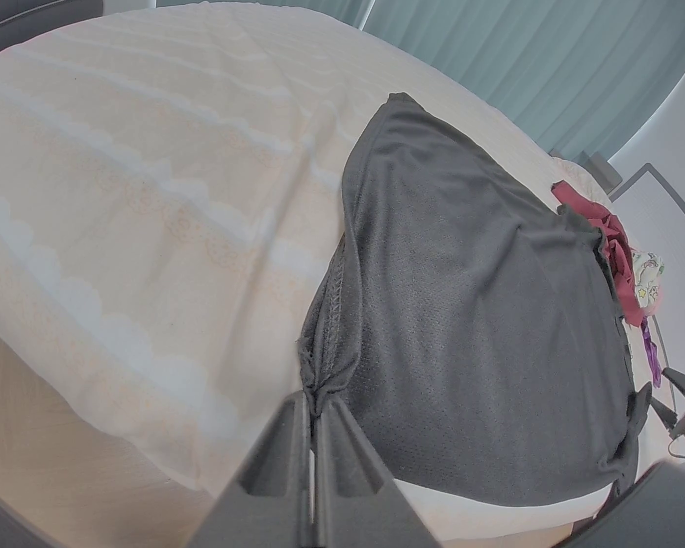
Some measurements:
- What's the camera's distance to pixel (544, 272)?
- Pixel (544, 272) sits about 22.6 cm away.
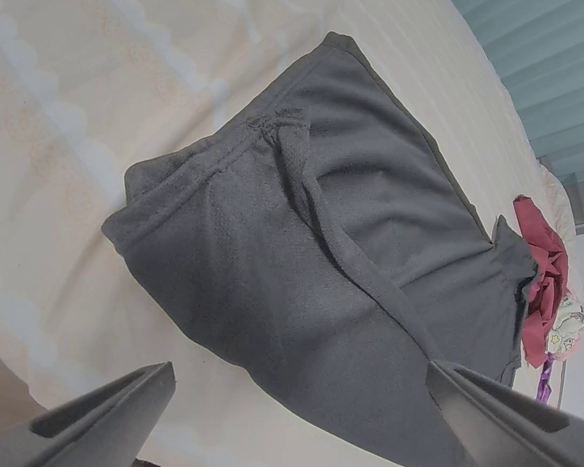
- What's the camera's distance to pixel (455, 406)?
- Pixel (455, 406) sits about 7.0 cm away.
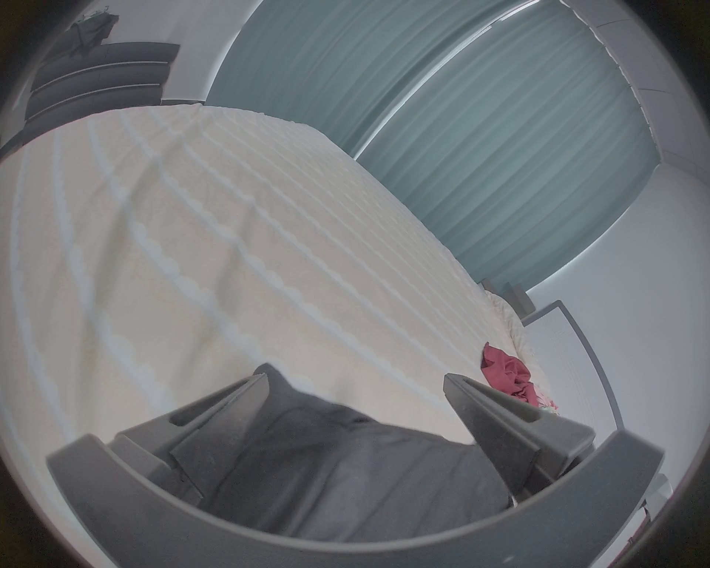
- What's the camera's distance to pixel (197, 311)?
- Pixel (197, 311) sits about 13.0 cm away.
